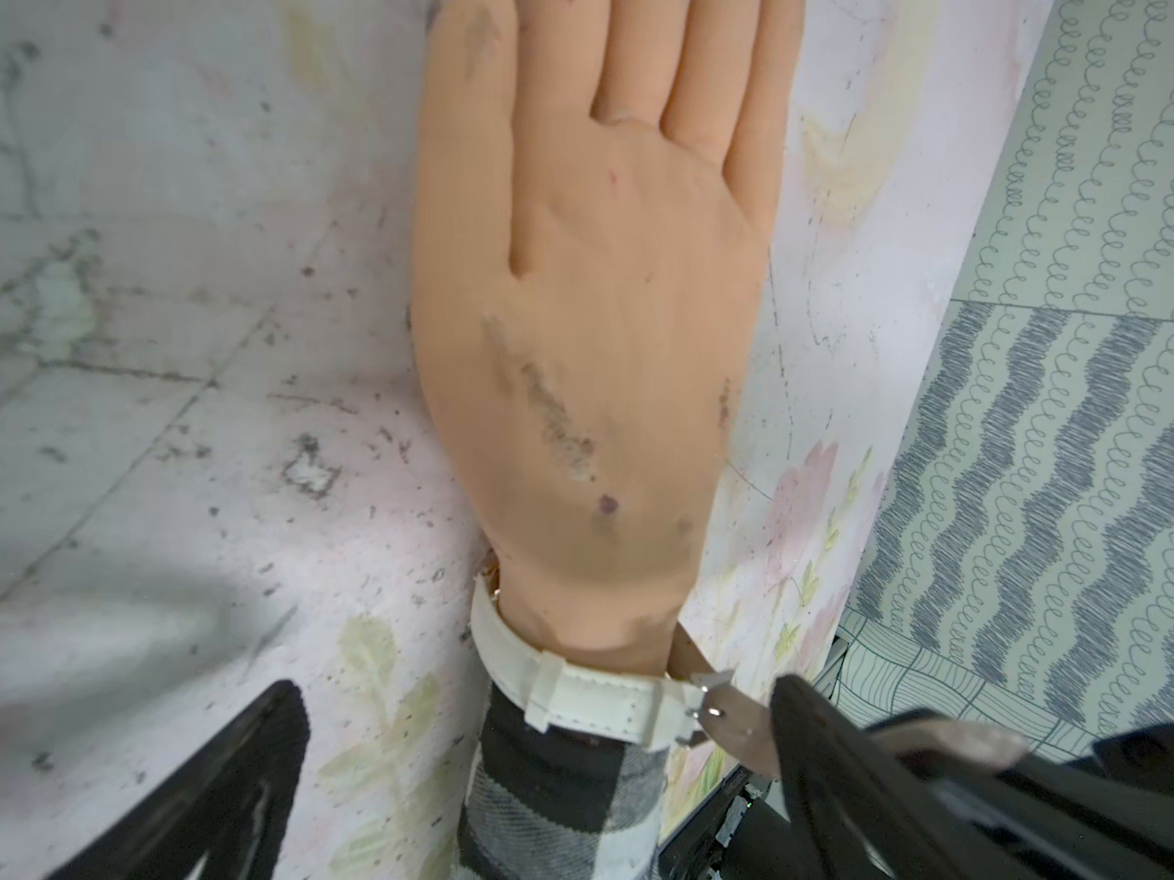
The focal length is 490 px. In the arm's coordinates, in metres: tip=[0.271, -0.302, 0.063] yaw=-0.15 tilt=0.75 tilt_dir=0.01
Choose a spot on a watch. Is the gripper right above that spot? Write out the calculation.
Watch: pixel (593, 706)
Spot straight below the gripper: (417, 590)
Gap right in the image: about 0.021 m
Gap up in the image: about -0.018 m
Image right, in the arm's axes = (cos(yaw), sin(yaw)) = (cos(-0.15), sin(-0.15)) = (0.989, -0.149)
Image up, in the arm's axes = (-sin(yaw), cos(yaw)) = (0.149, 0.989)
Move = gap right * image right + gap up * image up = 0.021 * (0.989, -0.149) + (-0.018) * (0.149, 0.989) = (0.018, -0.021) m
Goal = tip + move = (0.271, -0.302) + (0.018, -0.021) = (0.289, -0.323) m
Length of the move = sqrt(0.018^2 + (-0.021)^2) = 0.028 m
Lined up (within 0.02 m)? 0.028 >= 0.02, so no
